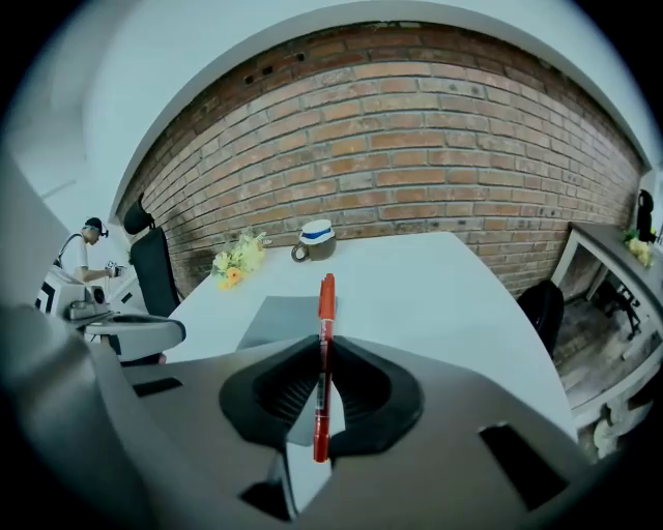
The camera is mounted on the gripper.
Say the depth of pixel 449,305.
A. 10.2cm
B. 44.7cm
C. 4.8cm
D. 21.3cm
D
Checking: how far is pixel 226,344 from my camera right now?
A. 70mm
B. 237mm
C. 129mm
B
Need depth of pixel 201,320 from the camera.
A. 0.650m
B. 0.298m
B
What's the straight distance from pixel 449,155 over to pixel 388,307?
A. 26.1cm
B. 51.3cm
B
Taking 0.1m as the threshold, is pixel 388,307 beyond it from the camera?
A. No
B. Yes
B
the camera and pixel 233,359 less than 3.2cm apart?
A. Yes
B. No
B
